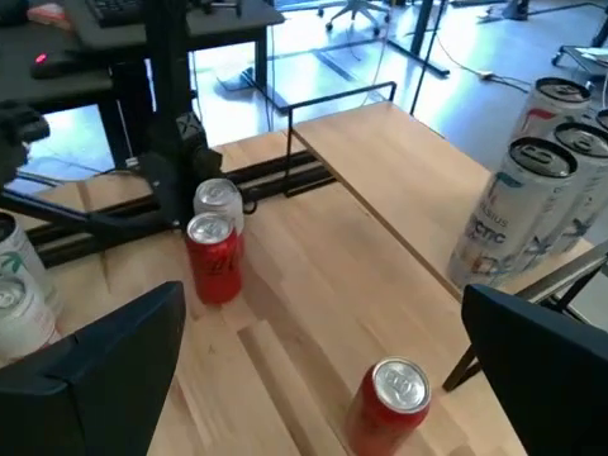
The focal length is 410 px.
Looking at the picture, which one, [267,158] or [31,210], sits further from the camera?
[267,158]

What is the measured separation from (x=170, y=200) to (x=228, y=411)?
34.0 centimetres

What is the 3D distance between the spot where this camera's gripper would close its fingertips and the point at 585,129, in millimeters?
373

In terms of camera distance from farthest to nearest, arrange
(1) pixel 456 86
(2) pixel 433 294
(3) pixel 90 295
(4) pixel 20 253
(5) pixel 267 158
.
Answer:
(1) pixel 456 86 > (5) pixel 267 158 > (2) pixel 433 294 > (3) pixel 90 295 > (4) pixel 20 253

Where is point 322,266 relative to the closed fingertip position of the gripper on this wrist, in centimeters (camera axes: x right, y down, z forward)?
(2.0, 4.1, 52.1)

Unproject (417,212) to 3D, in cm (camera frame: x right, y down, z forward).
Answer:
(14.0, -2.0, 50.9)

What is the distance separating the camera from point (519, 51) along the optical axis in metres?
3.590

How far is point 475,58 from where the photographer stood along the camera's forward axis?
3431 mm

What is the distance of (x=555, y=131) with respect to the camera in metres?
0.366

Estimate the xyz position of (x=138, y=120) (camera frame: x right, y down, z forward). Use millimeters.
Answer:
(-401, -259, 979)

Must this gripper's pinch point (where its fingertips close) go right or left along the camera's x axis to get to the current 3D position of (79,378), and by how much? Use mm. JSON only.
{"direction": "left", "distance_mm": 42}

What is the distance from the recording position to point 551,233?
40.2 cm

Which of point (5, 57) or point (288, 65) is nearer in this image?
point (5, 57)

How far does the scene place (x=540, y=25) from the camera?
409.4 centimetres

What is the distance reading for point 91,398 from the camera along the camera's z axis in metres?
0.063

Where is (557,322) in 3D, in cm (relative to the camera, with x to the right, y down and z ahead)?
(5.1, 1.9, 8.2)

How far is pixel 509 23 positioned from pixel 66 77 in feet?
14.747

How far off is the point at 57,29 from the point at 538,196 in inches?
44.92

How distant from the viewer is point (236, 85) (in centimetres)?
283.1

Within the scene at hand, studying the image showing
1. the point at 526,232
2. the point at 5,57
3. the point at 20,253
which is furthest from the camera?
the point at 5,57

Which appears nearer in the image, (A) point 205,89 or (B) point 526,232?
(B) point 526,232

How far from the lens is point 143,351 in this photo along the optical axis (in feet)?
0.263

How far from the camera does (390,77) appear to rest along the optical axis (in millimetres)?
3052

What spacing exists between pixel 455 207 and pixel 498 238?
0.159 meters

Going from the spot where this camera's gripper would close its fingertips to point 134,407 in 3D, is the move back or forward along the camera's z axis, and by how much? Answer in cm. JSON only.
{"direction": "back", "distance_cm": 3.2}

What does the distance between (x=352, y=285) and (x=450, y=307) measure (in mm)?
142

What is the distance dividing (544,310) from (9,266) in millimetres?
510
